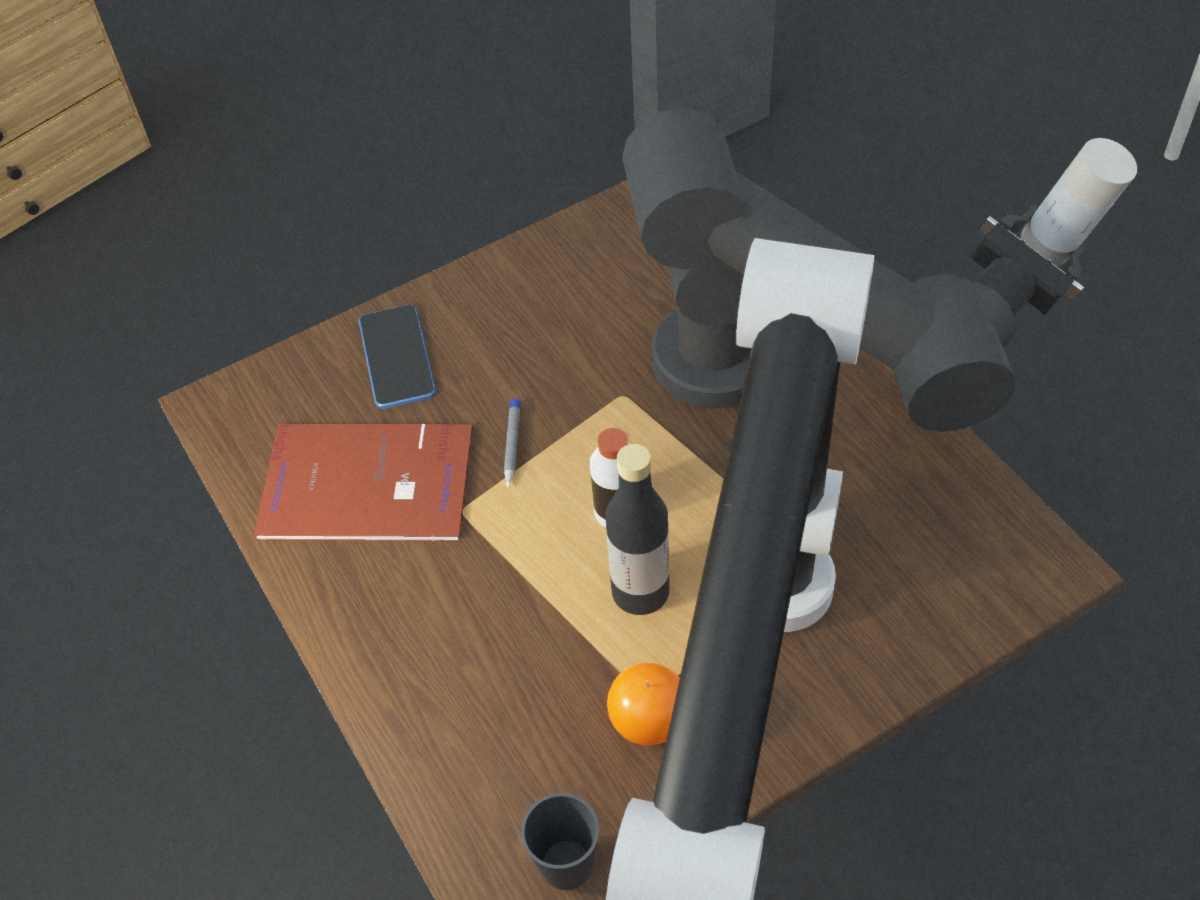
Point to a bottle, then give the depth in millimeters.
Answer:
[637, 536], 1318 millimeters

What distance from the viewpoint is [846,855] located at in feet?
6.538

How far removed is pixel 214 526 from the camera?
2387 mm

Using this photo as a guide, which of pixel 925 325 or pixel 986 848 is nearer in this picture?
pixel 925 325

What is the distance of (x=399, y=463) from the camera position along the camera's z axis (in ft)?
5.097

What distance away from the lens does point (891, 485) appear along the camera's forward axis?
151.5 cm

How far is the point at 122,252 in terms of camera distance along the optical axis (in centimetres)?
279.5

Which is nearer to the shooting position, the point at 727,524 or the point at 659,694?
the point at 727,524

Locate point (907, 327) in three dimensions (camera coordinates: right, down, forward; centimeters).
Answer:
(30.1, -12.0, 137.7)

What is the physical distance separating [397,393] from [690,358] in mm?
339

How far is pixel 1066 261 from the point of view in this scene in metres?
1.519

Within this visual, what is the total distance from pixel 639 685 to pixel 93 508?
144.4 cm

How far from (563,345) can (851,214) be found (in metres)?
1.269

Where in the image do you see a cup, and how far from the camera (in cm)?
[561, 839], 128.9 cm

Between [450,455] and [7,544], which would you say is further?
[7,544]

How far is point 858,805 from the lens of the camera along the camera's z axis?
2036 millimetres

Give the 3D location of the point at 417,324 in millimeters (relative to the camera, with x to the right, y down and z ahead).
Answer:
(-218, -150, 1678)

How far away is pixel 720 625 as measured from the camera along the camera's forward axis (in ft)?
3.056

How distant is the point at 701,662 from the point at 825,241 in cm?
59.0
